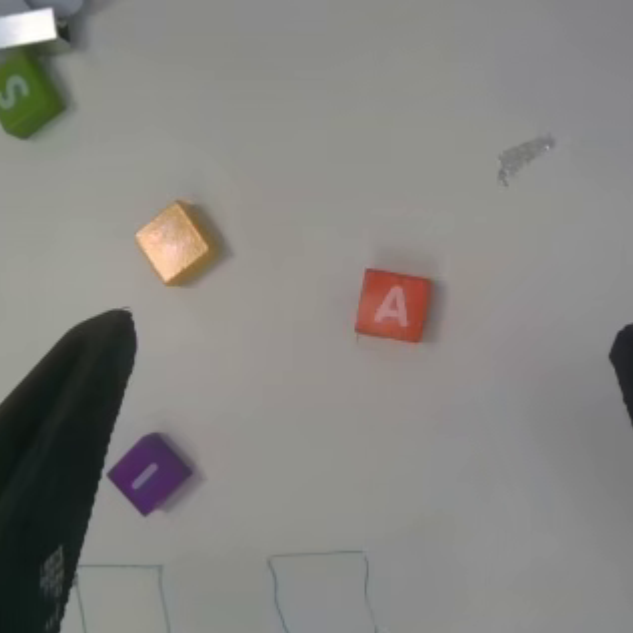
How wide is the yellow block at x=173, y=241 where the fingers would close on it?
1.1 in or so.
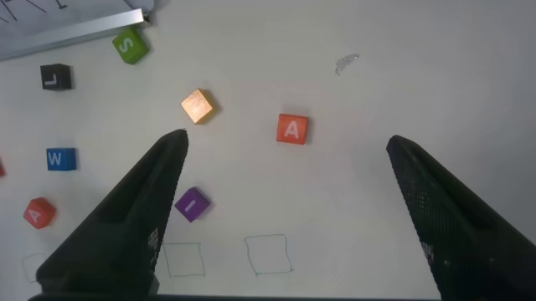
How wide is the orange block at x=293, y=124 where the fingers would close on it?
1.2 in or so.
